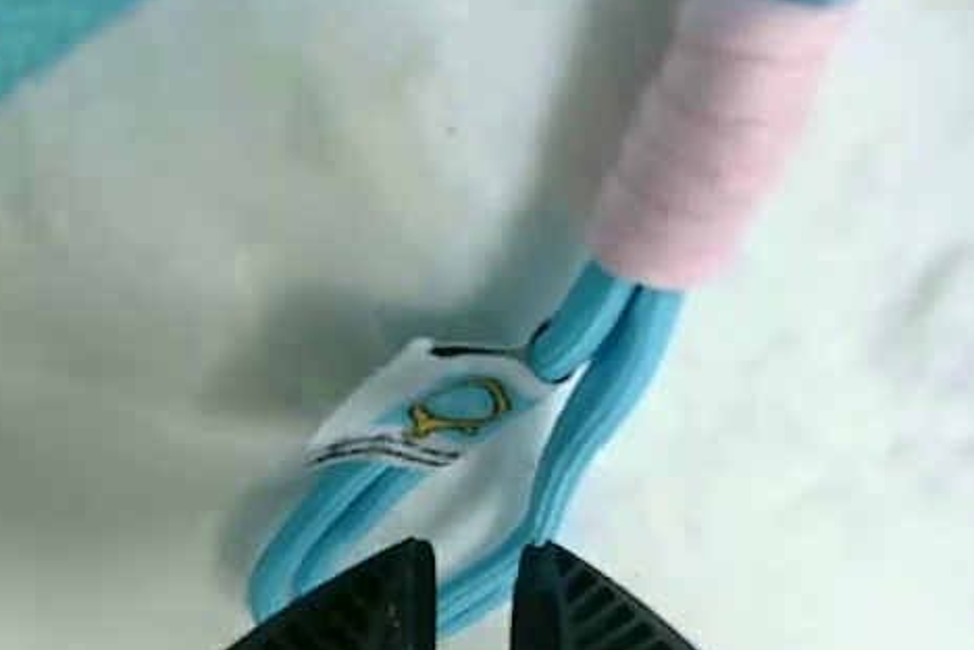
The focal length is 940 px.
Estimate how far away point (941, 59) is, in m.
0.102
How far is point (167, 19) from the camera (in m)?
0.089
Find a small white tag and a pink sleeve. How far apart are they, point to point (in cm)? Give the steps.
Small white tag: pixel (442, 396), depth ~ 12.7 cm
Pink sleeve: pixel (721, 119), depth ~ 9.9 cm
Offset in the image plane ~ 4.1 cm
Depth offset = 12.7 - 9.9 = 2.8 cm
Distance = sqrt(offset in the image plane**2 + depth offset**2) = sqrt(4.1**2 + 2.8**2) = 5.0 cm
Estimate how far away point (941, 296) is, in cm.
13.0
